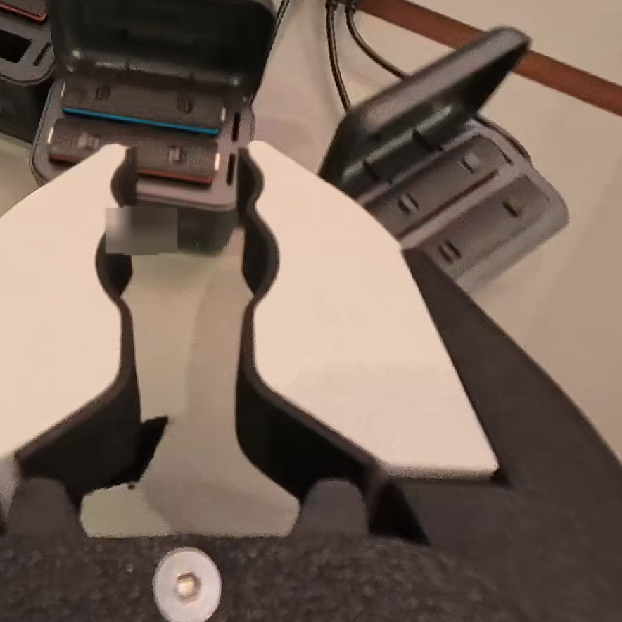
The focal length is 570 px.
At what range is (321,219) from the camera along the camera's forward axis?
103mm

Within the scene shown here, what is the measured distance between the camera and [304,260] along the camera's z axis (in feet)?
0.309

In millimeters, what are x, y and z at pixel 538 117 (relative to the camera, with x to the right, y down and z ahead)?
(106, -98, 292)

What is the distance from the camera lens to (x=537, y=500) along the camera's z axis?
0.072 meters

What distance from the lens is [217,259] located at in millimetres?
231

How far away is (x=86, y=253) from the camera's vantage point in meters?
0.088

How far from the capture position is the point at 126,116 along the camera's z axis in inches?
7.01

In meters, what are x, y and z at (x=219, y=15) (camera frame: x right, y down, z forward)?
(-0.030, -0.097, 0.168)

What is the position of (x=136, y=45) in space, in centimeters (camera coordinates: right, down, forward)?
(-6.2, -9.5, 18.0)

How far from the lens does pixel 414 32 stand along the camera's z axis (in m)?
0.288

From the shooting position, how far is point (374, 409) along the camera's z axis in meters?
0.076

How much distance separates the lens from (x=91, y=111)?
17.5 cm
